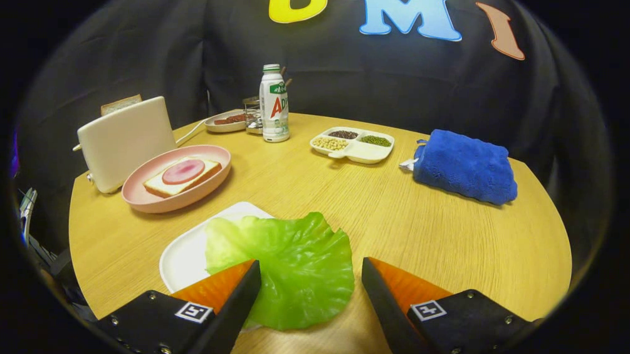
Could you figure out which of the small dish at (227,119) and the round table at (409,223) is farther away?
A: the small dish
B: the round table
A
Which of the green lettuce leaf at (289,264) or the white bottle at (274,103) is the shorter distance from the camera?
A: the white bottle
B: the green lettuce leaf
B
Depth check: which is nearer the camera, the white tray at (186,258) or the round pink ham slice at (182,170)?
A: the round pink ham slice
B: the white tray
B
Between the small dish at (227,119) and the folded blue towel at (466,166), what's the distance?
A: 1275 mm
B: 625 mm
B
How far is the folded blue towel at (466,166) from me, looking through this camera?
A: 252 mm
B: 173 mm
A
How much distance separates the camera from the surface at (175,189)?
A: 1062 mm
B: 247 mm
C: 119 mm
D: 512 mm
B
